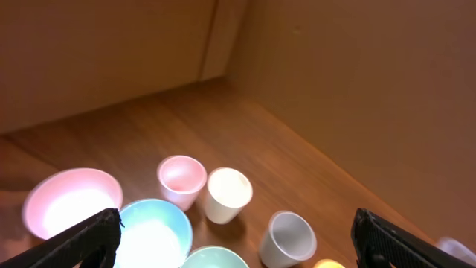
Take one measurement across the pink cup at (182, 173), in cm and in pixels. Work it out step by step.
Actual size ≈ 8.0 cm
Endpoints: (166, 199), (192, 159)
Apparent size = √((192 − 166)² + (199 − 159)²) = 48 px
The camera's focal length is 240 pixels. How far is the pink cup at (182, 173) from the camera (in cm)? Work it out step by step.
Depth = focal length × actual size / apparent size = 240 × 8.0 / 48 = 40.0 cm
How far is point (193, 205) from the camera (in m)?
0.457
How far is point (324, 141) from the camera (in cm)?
68.0
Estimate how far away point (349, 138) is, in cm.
63.2
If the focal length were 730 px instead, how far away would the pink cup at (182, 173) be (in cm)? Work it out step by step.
Depth = focal length × actual size / apparent size = 730 × 8.0 / 48 = 121.7 cm
